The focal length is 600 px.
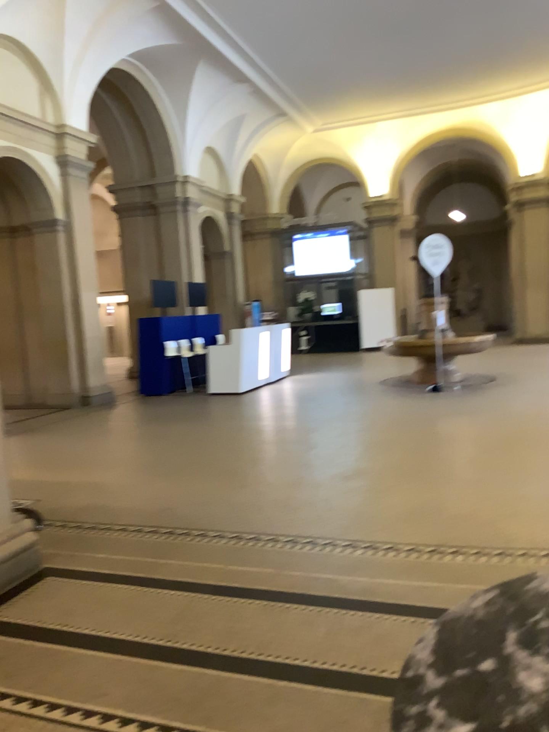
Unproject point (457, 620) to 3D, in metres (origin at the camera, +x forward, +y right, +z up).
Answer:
(0.61, 0.19, -0.27)

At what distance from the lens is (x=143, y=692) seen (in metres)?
2.33

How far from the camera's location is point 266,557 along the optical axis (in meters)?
3.53

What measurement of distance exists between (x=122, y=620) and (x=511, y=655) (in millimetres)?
2694

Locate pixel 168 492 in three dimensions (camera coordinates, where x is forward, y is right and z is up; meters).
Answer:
(4.82, -0.84, -1.07)

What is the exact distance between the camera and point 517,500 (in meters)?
4.11

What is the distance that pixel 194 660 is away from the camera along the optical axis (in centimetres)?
250

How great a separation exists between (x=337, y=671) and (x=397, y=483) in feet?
8.14

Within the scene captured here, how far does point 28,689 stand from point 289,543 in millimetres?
1723

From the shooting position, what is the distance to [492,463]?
4949 mm

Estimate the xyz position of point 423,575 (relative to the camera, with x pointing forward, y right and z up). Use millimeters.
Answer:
(3139, 780, -1128)

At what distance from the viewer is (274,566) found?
341 centimetres

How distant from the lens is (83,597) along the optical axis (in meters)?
3.16

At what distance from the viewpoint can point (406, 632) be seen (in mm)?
2621

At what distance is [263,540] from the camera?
380 cm
